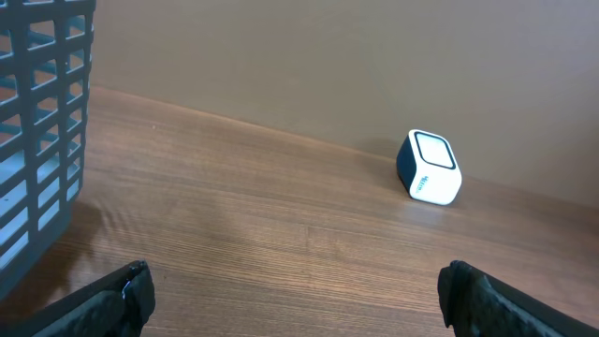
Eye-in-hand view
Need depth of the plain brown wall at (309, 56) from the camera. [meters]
About 0.559m

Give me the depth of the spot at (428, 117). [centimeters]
About 63.0cm

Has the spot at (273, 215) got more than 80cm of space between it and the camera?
No

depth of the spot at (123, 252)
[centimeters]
About 28.5cm

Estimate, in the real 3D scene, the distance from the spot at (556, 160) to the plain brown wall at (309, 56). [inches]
About 24.5in

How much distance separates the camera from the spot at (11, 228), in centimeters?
About 19.5cm

